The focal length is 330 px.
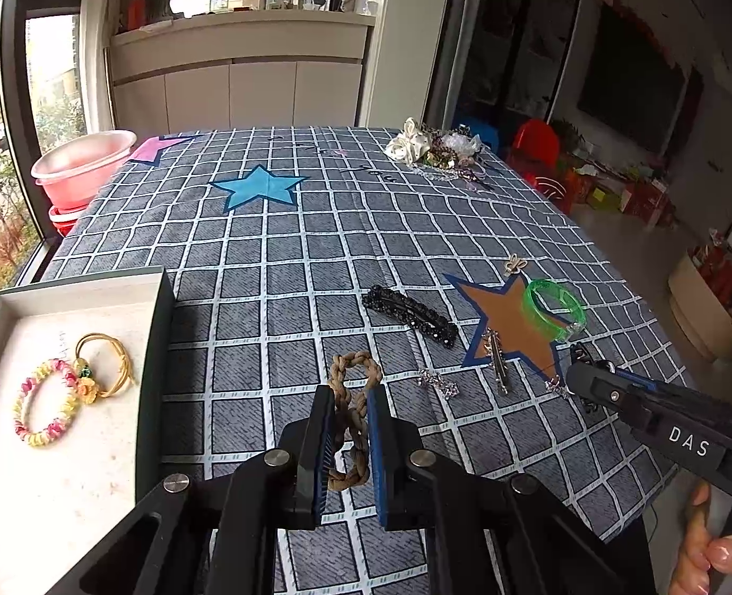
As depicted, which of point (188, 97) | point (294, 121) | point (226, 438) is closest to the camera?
point (226, 438)

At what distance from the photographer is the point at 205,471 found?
15.4 centimetres

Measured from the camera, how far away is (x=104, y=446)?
5.52 inches

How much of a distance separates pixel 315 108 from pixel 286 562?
5.039 ft

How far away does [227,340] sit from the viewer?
22.2 cm

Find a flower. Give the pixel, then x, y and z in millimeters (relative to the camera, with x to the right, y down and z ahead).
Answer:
(104, 364), at (-189, 47, 178)

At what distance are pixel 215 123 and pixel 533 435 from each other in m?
1.537

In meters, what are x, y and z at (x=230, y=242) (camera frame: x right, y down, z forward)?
(-0.133, -0.055, 0.301)

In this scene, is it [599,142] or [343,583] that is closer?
[343,583]

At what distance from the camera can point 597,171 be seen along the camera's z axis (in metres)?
2.049

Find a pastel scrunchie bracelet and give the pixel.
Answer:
(44, 403)

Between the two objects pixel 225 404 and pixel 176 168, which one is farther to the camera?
pixel 176 168

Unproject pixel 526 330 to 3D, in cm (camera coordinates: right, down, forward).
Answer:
(14.9, 2.9, 27.7)

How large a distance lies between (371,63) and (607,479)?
1.509 metres

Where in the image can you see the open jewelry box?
(157, 329)

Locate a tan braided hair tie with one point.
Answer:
[353, 371]

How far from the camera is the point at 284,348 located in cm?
22.6

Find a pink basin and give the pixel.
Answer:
[83, 169]

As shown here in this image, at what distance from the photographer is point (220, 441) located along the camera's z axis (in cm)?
16.8

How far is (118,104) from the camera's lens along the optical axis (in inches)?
36.36

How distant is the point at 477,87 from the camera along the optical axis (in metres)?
1.573

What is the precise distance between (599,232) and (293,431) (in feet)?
8.051
